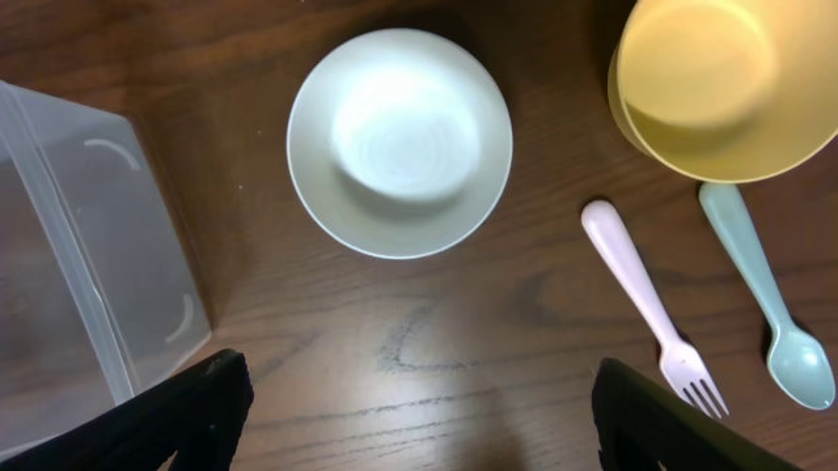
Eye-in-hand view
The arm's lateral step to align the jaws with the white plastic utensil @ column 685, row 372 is 0.176m to the right.
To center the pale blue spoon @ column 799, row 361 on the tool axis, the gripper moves 0.245m to the right and 0.115m down.
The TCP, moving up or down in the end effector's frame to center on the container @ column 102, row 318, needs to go 0.043m down.
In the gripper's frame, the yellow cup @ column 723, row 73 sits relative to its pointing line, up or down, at 0.054m up.
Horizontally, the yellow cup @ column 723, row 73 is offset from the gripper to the right.
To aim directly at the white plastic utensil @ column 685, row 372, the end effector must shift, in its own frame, down.
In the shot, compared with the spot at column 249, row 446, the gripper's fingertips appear higher.
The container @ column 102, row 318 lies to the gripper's left.
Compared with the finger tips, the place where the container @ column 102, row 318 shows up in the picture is higher.
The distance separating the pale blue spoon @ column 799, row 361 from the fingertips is 0.305m.
